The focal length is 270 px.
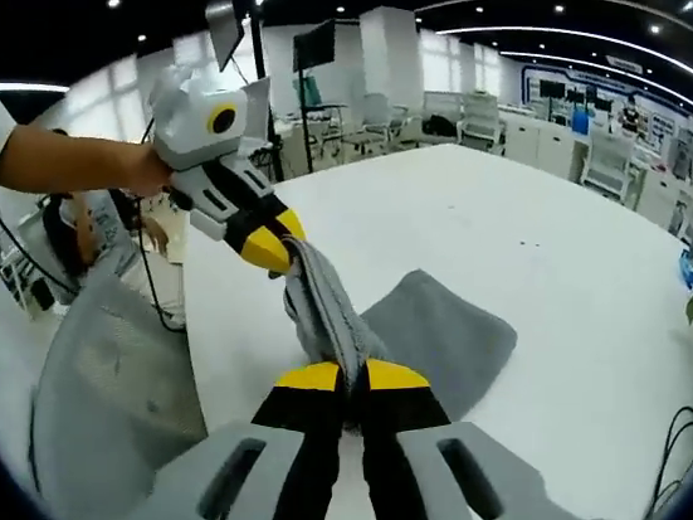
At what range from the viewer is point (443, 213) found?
0.57 m

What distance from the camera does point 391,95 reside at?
3688 millimetres

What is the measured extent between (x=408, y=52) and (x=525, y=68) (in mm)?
4249

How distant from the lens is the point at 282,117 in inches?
119.89

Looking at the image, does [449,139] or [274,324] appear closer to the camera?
[274,324]

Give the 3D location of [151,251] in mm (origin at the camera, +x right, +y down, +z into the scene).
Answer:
(-793, -23, 877)

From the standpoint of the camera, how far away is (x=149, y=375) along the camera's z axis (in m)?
0.24

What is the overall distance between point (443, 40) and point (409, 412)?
6549 mm

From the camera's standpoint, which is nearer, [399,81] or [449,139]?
[449,139]

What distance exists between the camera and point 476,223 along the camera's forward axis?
1.722 ft

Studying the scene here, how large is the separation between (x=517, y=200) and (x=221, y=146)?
0.70 meters

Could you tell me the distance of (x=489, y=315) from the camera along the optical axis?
30.8cm

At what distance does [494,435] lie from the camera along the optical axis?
7.77 inches

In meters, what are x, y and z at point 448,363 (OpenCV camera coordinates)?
(0.114, 0.117, 0.269)

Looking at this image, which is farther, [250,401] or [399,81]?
[399,81]

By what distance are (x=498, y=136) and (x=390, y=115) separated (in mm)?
1537

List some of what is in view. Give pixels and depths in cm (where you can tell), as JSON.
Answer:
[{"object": "grey chair", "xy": [103, 384]}, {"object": "towel", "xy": [437, 326], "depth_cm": 30.8}]

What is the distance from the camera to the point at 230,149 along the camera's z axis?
0.724 ft
